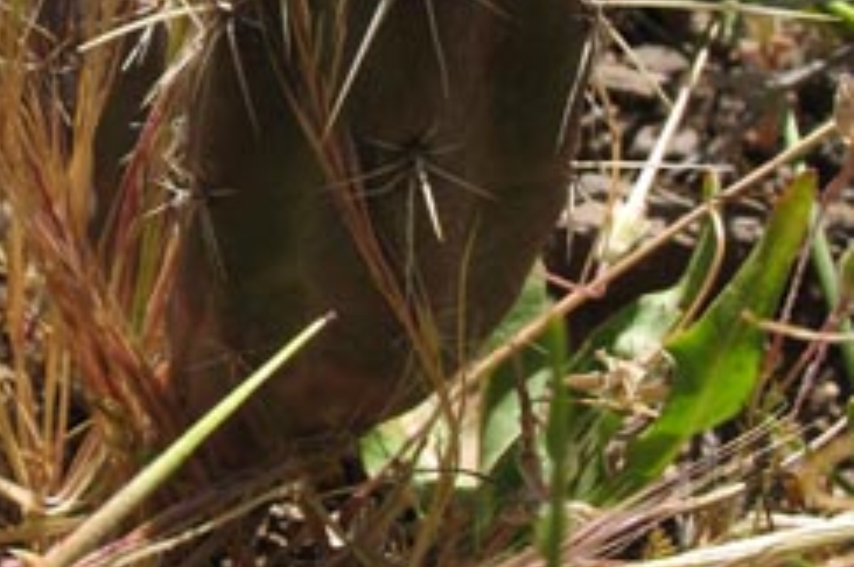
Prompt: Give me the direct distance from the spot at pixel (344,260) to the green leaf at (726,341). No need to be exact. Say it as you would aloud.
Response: forty-six millimetres

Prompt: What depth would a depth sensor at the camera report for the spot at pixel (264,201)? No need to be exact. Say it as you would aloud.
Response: three hundred fifty-nine millimetres

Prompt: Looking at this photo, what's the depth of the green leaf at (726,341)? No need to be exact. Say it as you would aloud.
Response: three hundred sixty-nine millimetres

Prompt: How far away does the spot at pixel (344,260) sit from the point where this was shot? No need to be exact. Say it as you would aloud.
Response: three hundred fifty-nine millimetres

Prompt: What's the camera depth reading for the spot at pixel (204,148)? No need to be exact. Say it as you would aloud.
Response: three hundred fifty-eight millimetres

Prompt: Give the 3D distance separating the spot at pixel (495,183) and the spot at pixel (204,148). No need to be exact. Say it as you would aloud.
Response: thirty-two millimetres

